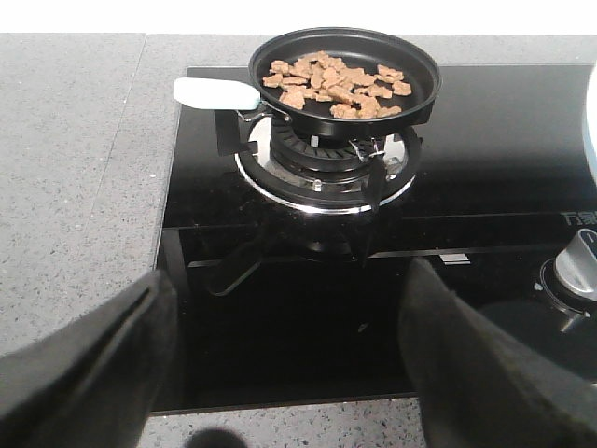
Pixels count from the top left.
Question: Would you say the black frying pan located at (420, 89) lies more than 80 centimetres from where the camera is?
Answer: No

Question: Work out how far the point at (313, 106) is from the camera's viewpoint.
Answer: 39.0 centimetres

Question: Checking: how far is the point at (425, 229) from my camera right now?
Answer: 38.4 centimetres

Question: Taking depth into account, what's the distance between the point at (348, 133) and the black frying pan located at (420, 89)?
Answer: 10.5 centimetres

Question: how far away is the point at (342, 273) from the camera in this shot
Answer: 34.7 centimetres

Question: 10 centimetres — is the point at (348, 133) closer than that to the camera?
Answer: No

